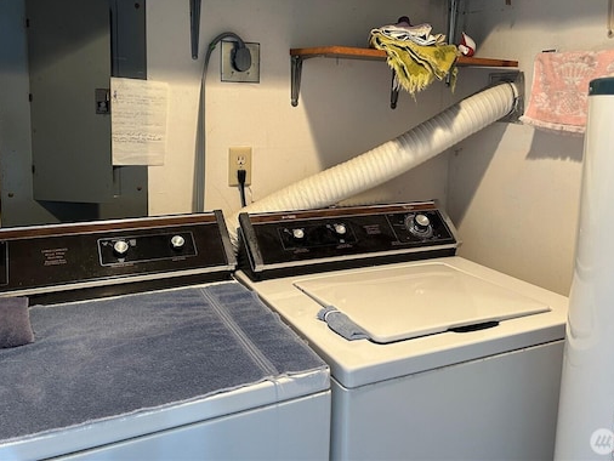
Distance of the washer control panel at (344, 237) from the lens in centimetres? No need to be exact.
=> 246
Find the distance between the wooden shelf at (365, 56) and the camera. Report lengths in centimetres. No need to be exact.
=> 245
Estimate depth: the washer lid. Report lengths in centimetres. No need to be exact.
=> 217
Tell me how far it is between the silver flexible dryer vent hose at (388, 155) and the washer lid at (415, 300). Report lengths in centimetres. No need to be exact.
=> 54
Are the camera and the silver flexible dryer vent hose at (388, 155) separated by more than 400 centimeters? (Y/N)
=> N
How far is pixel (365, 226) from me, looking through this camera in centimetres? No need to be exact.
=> 251
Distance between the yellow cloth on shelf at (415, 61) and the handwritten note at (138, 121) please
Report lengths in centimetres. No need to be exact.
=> 81
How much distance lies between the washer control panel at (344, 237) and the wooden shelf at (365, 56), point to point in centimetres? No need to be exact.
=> 52
